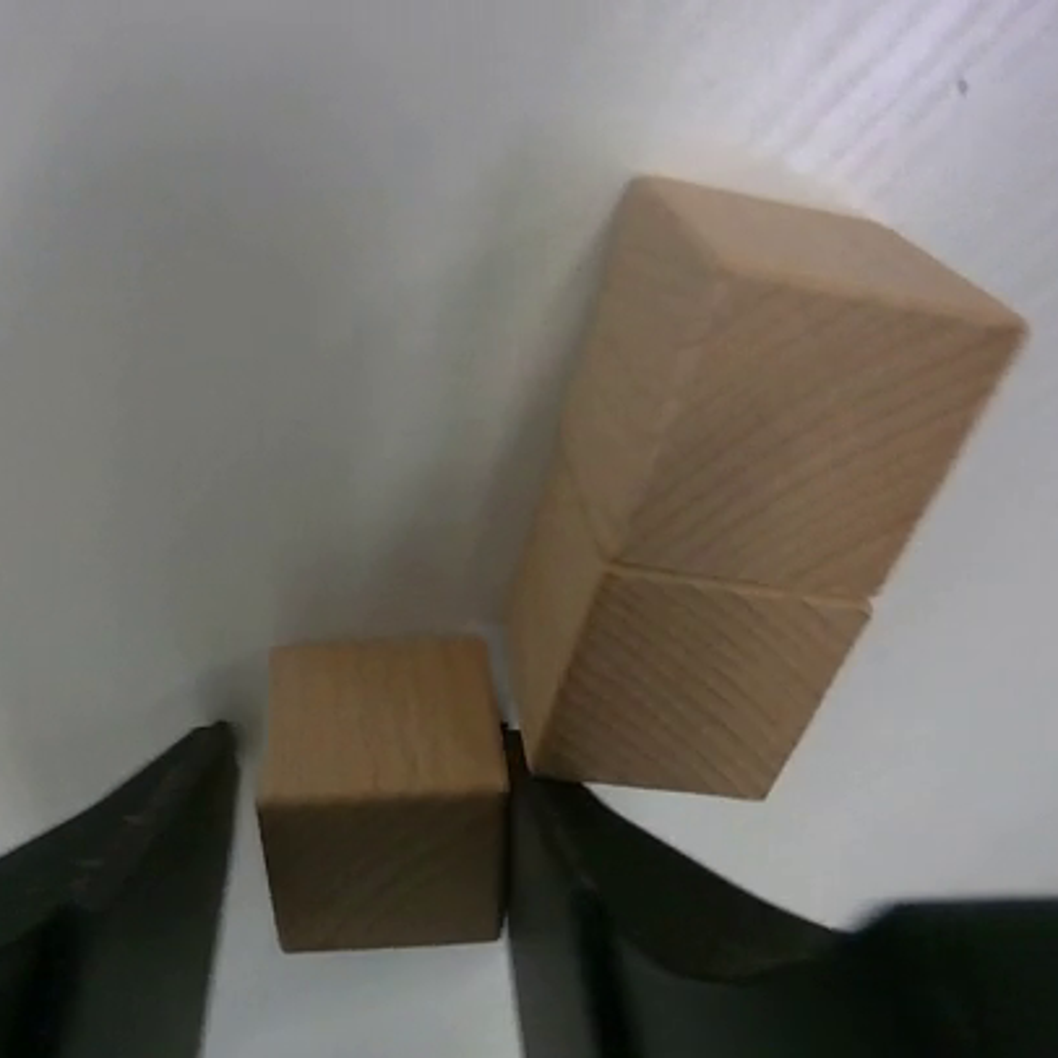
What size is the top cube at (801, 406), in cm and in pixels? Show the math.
Physical span ≈ 3.9 cm
Edge pixels: (585, 348), (957, 449)
Span in the image = √((957 − 585)² + (449 − 348)²) = 385 px
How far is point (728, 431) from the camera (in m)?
0.09
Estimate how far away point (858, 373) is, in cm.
8.9
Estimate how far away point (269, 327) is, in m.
0.11
